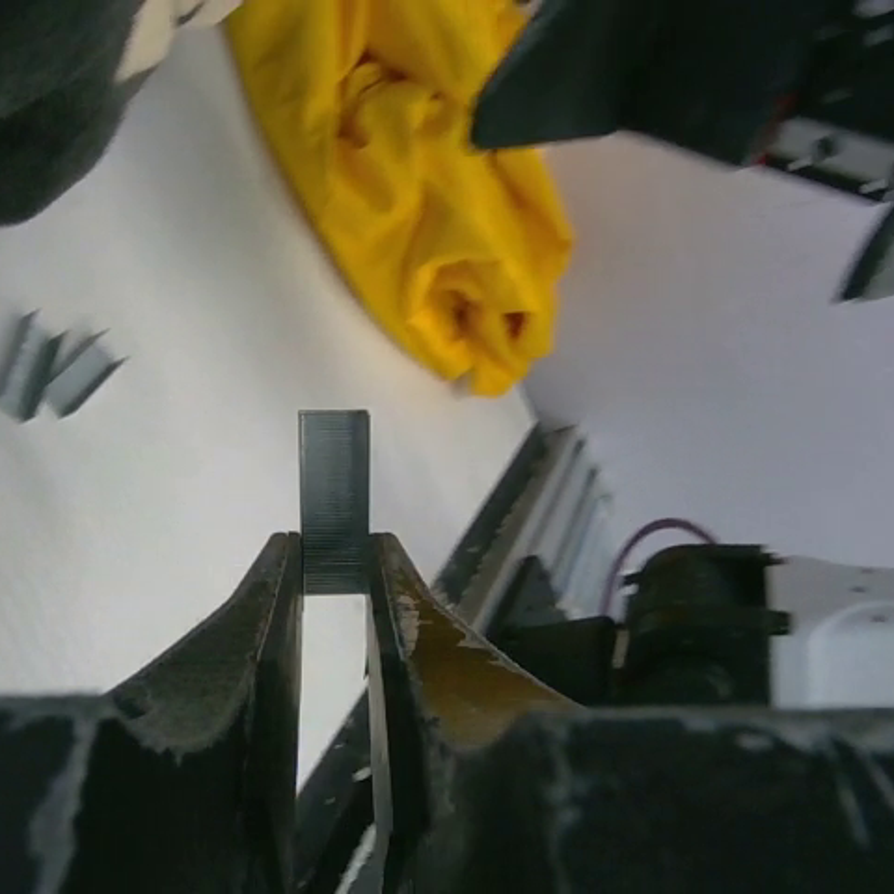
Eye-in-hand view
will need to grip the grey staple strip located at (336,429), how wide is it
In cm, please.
1.2
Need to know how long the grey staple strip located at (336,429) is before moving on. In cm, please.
3.3
